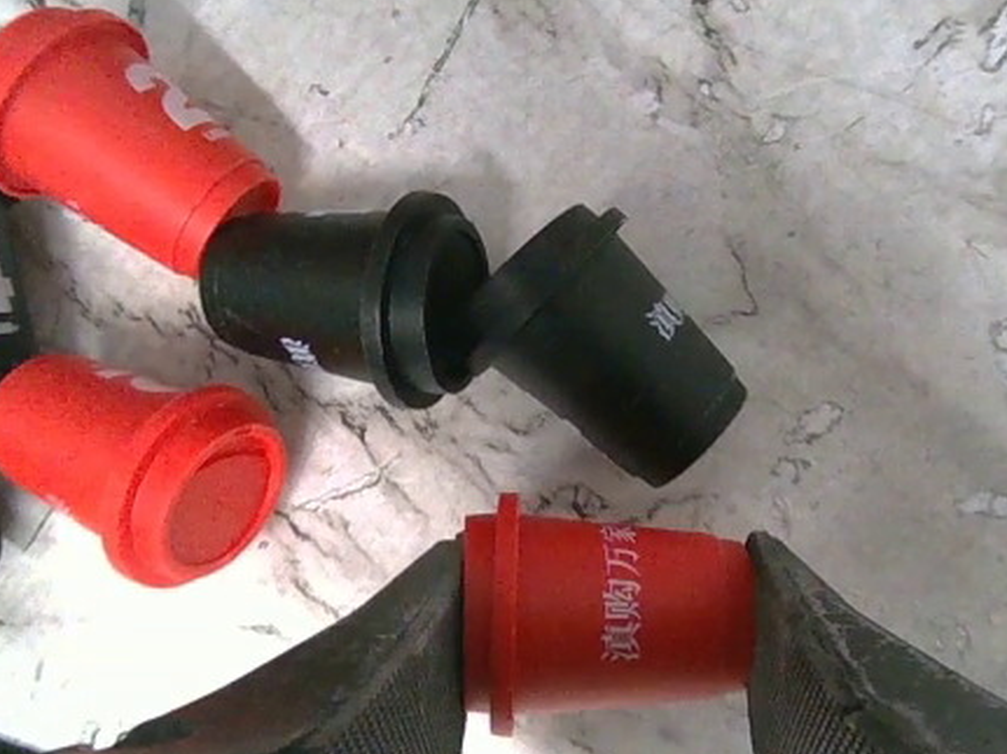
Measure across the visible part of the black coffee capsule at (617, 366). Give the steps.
True span ≈ 4.3 cm
Edge pixels: (514, 255), (699, 455)
Span in the image = √((699 - 514)² + (455 - 255)²) = 272 px
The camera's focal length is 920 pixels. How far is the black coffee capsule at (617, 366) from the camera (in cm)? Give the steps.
Depth = focal length × true span / span in the image = 920 × 4.3 / 272 = 14.5 cm
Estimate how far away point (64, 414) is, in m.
0.15
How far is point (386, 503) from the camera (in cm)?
17.3
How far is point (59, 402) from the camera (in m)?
0.15
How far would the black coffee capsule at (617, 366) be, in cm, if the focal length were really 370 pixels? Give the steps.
Depth = focal length × true span / span in the image = 370 × 4.3 / 272 = 5.8 cm
